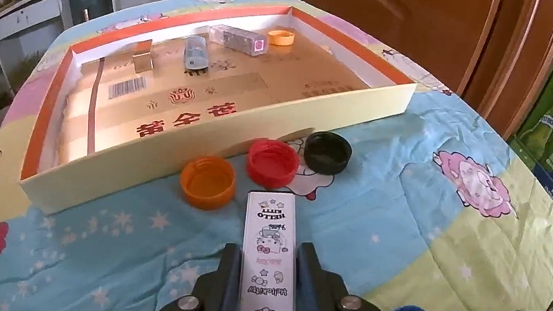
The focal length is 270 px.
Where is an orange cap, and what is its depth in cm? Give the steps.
Location: (208, 178)
Edge pixels: (180, 183), (235, 183)
Size in the image = 235 - 180 = 55 px
True size ~ 3.0 cm
Distance = focal length * true size / size in the image = 270 * 3.0 / 55 = 14.7 cm
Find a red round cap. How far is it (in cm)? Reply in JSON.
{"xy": [272, 161], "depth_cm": 16.0}
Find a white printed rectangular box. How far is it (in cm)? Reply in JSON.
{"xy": [267, 300], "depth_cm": 10.7}
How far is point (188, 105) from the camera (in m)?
0.197
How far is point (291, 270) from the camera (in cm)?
11.6
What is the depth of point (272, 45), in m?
0.280
